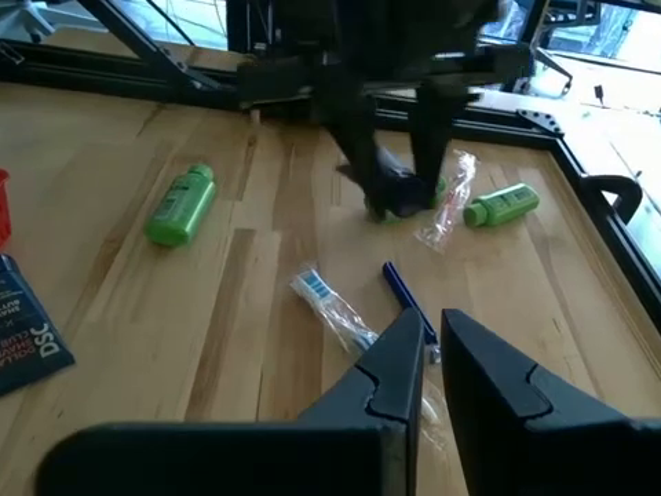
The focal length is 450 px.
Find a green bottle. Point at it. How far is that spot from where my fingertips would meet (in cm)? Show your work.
Where the fingertips would meet: pixel (437, 322), depth: about 10.9 cm
Green bottle: pixel (172, 225), depth: about 37.9 cm
Ahead = object depth - fingertip depth = 37.9 - 10.9 = 27.0 cm
Right of the fingertips: about -20.0 cm
Down from the fingertips: about -3.7 cm
Straight-line distance = sqrt(ahead^2 + right^2 + down^2) = sqrt(27.0^2 + (-20.0)^2 + (-3.7)^2) = 33.8 cm
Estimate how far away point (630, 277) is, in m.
0.473
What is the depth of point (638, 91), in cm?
340.6
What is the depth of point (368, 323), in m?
0.373
